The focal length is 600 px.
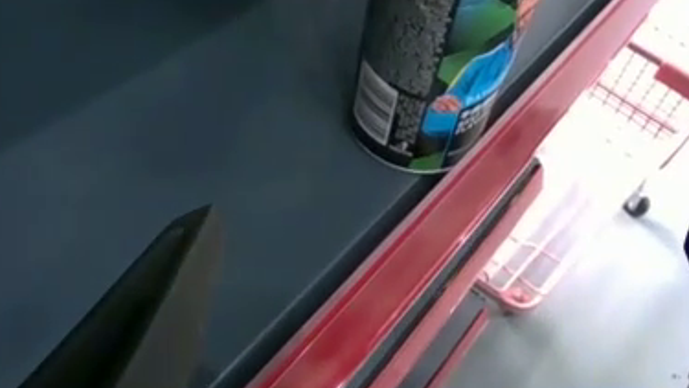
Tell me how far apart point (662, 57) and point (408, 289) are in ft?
2.001

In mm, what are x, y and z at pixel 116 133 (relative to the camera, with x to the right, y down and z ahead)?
(-94, -24, 268)

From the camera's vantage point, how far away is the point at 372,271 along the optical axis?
26.1 centimetres

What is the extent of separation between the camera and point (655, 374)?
1.243m

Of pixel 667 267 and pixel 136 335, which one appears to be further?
pixel 667 267

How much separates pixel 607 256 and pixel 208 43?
1.345 meters

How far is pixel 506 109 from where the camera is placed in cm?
33.2

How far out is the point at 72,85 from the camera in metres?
0.281

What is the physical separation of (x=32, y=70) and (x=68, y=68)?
0.047 feet

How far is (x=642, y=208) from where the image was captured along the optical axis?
1533mm

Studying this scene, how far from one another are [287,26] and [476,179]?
0.124m

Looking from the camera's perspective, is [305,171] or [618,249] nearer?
[305,171]

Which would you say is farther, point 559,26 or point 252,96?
point 559,26

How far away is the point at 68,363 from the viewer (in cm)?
8.5

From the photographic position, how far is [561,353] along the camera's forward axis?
1230 mm

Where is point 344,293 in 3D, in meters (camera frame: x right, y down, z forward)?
(0.000, 0.041, 0.248)

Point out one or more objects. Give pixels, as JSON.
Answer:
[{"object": "red wire cart", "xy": [653, 81]}]

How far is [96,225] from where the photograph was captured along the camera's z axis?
24.0 centimetres
